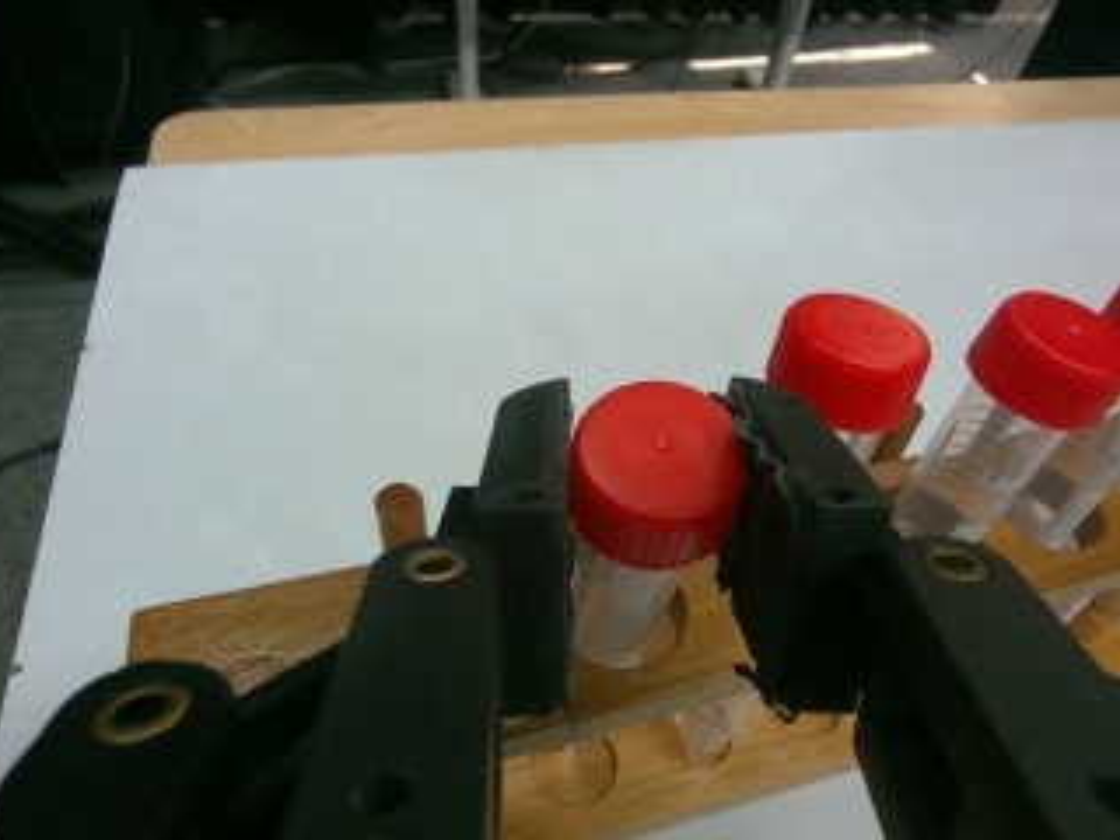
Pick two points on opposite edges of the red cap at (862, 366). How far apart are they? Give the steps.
True size ≈ 1.9 cm
Endpoints: (777, 335), (915, 386)
Apparent size = √((915 - 777)² + (386 - 335)²) = 147 px
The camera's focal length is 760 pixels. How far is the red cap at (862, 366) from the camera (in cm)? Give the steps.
Distance = focal length × true size / apparent size = 760 × 1.9 / 147 = 9.8 cm
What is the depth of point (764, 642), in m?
0.082
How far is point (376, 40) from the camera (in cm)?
148.8
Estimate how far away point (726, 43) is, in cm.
207.4
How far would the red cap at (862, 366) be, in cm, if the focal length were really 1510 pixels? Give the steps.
Distance = focal length × true size / apparent size = 1510 × 1.9 / 147 = 19.5 cm
